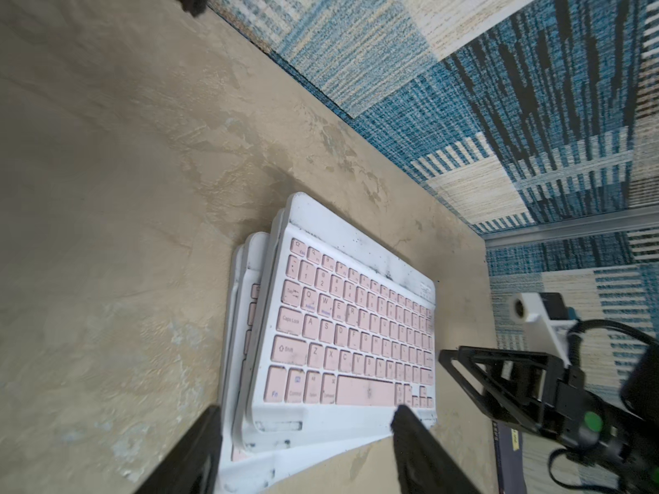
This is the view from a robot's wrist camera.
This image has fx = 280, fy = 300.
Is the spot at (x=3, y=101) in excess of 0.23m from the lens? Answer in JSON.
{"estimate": false}
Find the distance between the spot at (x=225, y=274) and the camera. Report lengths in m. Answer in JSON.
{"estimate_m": 0.184}
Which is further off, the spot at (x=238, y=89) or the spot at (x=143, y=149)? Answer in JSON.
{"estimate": "spot at (x=238, y=89)"}
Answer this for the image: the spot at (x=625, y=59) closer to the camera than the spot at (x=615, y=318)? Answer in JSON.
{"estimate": true}
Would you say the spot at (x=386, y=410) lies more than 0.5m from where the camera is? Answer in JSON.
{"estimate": false}
